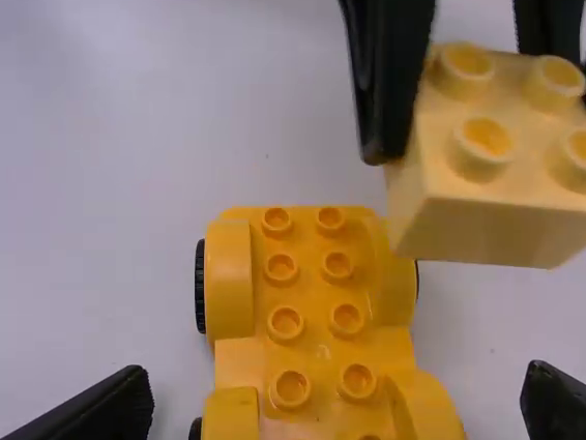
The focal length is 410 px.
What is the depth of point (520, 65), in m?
0.072
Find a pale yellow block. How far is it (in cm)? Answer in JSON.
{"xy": [507, 230], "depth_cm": 6.3}
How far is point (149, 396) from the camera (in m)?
0.096
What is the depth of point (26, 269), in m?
0.124
